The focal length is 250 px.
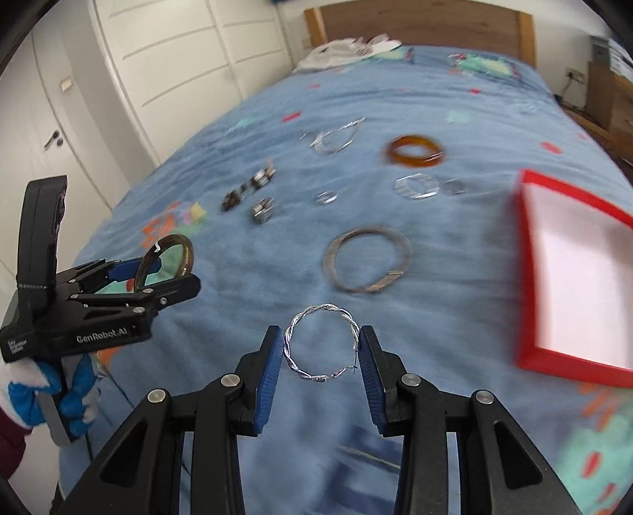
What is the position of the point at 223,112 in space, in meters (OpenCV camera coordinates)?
(-0.551, -0.868, 1.242)

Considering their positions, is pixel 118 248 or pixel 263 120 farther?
pixel 263 120

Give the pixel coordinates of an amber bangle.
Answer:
[396,151]

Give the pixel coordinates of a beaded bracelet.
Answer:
(249,188)

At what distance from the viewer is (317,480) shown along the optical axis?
0.114m

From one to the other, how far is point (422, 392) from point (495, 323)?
12.0cm

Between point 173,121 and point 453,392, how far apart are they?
141.2cm

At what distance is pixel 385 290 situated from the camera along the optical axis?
7.34 inches

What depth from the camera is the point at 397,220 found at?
0.227 meters

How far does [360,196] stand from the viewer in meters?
0.261

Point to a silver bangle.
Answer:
(335,255)

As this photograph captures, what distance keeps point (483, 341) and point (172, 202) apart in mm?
483

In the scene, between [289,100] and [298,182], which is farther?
[289,100]

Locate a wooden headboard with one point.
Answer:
(416, 19)

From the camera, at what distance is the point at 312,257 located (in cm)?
22.8

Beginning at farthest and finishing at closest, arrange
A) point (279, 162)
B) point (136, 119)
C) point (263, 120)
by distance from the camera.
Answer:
1. point (136, 119)
2. point (263, 120)
3. point (279, 162)

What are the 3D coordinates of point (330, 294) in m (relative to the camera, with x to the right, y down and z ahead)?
(0.011, 0.029, 0.198)

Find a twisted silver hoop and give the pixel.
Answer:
(288, 340)

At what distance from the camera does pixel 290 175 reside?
0.327m

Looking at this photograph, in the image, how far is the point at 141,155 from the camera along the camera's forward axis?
3.111 ft

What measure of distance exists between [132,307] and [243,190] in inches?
9.96

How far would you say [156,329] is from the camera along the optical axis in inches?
8.69

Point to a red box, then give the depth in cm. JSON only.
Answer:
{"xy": [530, 275], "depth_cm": 13.5}
